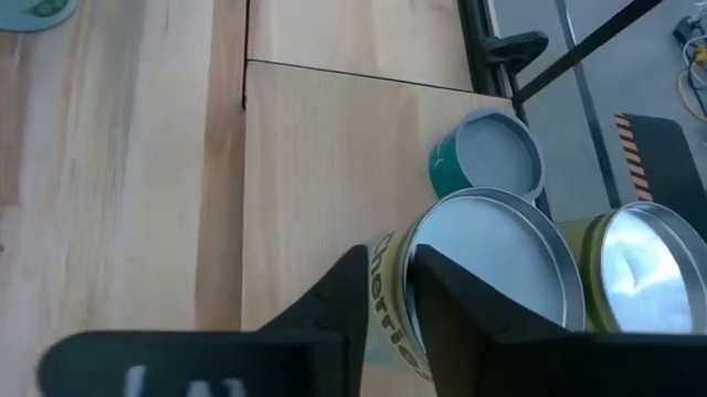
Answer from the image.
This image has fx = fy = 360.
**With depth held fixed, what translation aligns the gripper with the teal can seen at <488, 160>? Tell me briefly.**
Move the gripper 68 millimetres right and 3 millimetres up.

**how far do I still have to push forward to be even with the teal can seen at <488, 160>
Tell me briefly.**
Still 118 millimetres.

